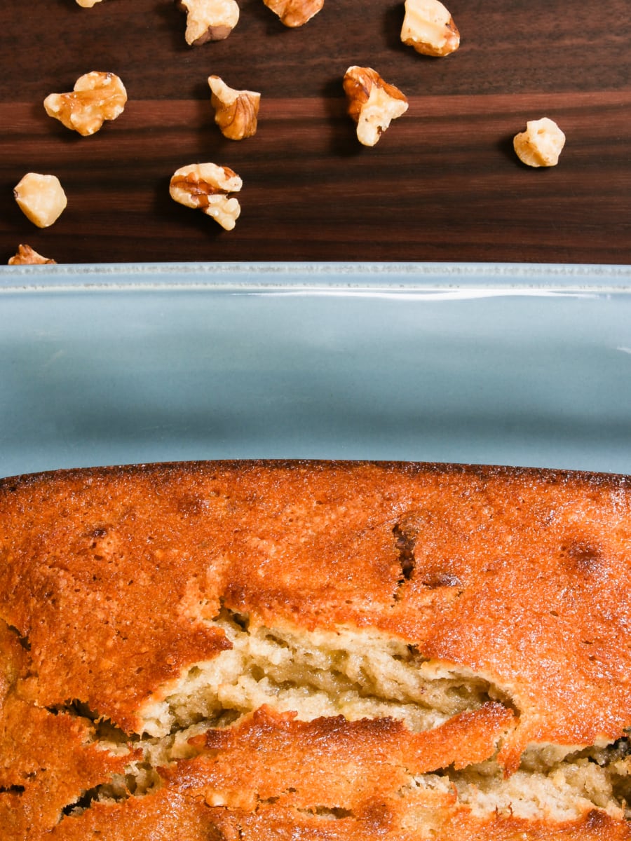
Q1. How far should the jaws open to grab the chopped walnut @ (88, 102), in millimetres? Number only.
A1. 12

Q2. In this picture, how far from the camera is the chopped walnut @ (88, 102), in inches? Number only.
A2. 10.7

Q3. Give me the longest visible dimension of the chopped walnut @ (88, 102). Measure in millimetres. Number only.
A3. 17

